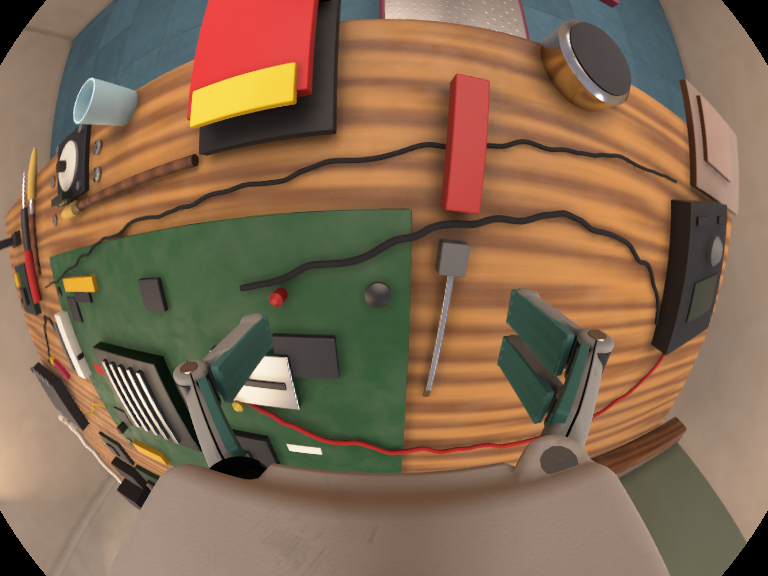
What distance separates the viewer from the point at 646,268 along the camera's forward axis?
28.4 cm

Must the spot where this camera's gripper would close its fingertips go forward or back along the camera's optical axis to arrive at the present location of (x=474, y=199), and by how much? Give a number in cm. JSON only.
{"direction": "forward", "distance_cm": 10.7}

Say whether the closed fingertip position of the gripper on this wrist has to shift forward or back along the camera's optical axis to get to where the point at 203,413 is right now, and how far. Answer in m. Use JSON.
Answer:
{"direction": "back", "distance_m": 0.069}

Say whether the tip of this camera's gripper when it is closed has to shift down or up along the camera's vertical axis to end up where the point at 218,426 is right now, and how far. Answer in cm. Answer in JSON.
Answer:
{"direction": "down", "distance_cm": 1.6}

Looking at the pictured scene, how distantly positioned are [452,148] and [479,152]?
0.087 feet

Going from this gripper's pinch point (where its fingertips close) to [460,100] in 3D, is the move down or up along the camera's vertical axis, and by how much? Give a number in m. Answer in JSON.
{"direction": "up", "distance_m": 0.196}

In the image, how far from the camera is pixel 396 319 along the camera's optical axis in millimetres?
298

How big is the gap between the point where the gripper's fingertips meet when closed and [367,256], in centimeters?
14.8

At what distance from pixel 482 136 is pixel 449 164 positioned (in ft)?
0.145

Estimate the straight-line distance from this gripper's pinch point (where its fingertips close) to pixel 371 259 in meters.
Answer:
0.156

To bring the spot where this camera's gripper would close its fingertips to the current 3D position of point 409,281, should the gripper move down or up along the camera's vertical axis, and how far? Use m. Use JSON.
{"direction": "up", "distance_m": 0.028}

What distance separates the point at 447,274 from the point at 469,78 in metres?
0.202

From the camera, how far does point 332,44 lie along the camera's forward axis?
7.37 inches

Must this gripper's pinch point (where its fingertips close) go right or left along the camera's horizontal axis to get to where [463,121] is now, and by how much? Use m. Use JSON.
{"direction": "right", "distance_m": 0.072}

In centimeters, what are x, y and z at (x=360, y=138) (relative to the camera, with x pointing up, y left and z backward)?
(15.4, 2.4, -24.6)

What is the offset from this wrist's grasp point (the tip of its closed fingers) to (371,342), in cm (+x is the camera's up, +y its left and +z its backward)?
(-4.2, 1.6, -17.9)

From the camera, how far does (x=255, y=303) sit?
0.293 metres

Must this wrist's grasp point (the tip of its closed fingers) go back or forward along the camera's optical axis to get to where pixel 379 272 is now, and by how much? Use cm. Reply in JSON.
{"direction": "forward", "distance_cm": 15.1}

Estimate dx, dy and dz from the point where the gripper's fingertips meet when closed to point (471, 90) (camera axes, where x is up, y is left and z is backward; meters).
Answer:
(0.207, -0.081, -0.066)

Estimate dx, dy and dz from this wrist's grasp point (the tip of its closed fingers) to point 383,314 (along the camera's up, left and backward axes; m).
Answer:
(-0.008, 0.002, -0.167)
